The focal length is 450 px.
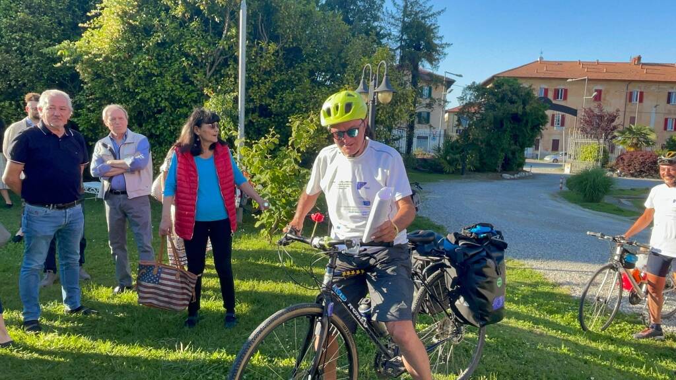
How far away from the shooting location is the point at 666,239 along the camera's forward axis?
4445 mm

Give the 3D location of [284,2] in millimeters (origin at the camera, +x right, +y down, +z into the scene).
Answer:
(-1330, -4644, 11172)

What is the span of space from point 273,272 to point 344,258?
3.32 meters

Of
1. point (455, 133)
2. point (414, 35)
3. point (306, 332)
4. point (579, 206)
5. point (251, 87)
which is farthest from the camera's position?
point (455, 133)

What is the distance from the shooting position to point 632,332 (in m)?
4.82

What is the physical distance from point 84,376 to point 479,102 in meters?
28.5

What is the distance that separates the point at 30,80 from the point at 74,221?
35.6 feet

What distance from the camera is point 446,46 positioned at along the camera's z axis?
31.6 m

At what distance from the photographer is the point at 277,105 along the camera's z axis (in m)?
11.1

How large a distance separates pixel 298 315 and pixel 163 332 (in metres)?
2.15

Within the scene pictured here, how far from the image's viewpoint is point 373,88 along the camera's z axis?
9461mm

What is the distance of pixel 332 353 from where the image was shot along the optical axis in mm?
2666

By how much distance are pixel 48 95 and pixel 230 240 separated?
195 centimetres

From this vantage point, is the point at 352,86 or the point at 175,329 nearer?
the point at 175,329

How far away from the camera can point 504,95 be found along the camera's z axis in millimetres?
27922

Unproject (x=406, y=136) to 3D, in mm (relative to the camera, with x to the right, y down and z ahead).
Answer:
(4848, -3735, 31750)

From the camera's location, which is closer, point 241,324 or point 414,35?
point 241,324

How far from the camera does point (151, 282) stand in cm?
380

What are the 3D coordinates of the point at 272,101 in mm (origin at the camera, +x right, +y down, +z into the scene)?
(-1625, -2197, 11180)

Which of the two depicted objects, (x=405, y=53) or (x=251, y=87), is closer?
(x=251, y=87)

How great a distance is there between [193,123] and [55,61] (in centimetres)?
1154

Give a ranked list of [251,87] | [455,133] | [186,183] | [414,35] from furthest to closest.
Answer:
[455,133], [414,35], [251,87], [186,183]

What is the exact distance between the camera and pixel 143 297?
12.4ft
